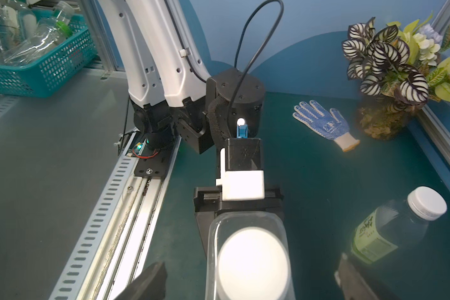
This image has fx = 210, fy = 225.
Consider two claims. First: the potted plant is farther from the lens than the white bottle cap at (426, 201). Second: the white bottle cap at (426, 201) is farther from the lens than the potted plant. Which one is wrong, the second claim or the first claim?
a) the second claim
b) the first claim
a) the second claim

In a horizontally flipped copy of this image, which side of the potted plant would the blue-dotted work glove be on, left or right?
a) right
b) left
a) right

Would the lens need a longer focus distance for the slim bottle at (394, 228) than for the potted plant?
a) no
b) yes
a) no

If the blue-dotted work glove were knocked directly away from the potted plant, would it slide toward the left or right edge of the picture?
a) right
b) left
b) left

